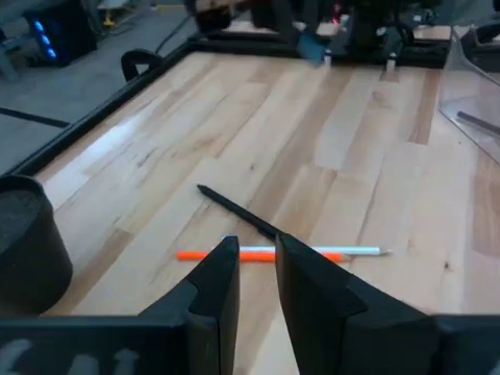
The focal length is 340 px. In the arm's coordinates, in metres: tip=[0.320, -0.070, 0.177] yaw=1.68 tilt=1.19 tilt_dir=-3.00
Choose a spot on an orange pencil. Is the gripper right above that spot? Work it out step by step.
Orange pencil: at (184, 255)
Spot straight below the gripper: below the image
Offset right in the image ≈ -0.071 m
Offset up in the image ≈ 0.146 m
Image right, in the arm's axes = (cos(yaw), sin(yaw)) = (cos(1.68), sin(1.68)) = (-0.109, 0.994)
Image up, in the arm's axes = (-sin(yaw), cos(yaw)) = (-0.994, -0.109)
Move = offset right · image right + offset up · image up = -0.071 · (-0.109, 0.994) + 0.146 · (-0.994, -0.109) = (-0.137, -0.086) m
Goal = tip + move = (0.320, -0.070) + (-0.137, -0.086) = (0.183, -0.156) m
Length of the move = √((-0.137)² + (-0.086)²) = 0.162 m
Lined up (within 0.02 m)? 0.162 ≥ 0.02, so no
